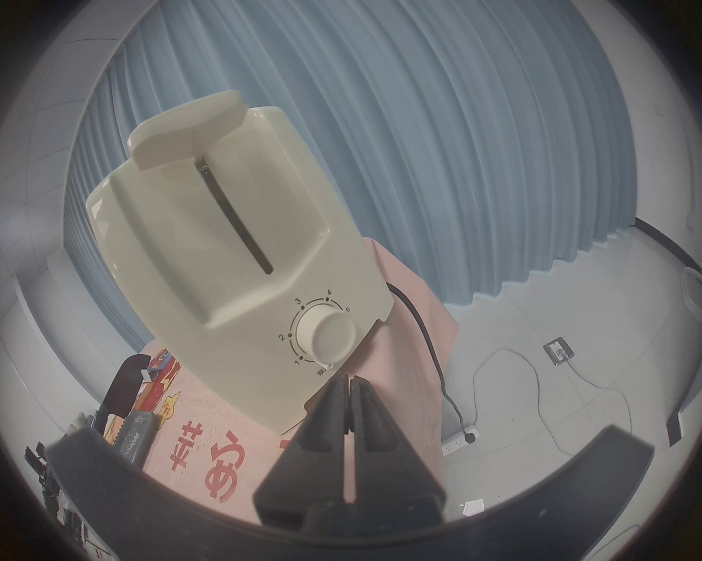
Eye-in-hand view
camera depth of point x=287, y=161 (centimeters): 8
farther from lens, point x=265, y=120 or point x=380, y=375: point x=380, y=375
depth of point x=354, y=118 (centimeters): 59
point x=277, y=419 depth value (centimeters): 9
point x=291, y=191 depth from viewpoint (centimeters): 9
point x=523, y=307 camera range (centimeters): 80
